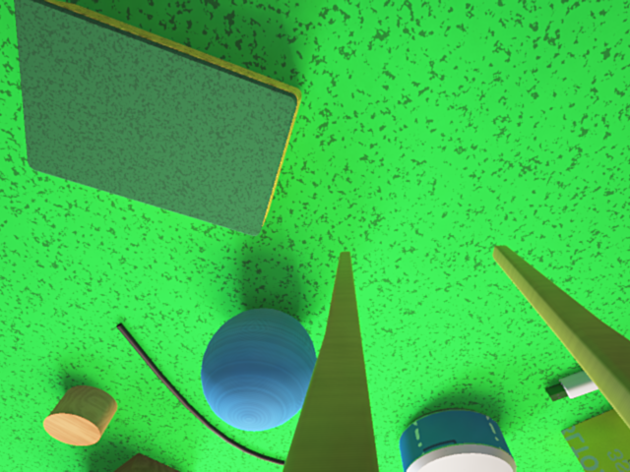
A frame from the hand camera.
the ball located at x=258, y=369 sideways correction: Left: 7.3 cm.
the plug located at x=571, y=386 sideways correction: Right: 13.8 cm.
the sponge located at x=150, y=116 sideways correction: Left: 11.0 cm.
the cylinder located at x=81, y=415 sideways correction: Left: 21.6 cm.
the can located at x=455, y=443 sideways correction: Right: 5.4 cm.
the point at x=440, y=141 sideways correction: Right: 1.9 cm.
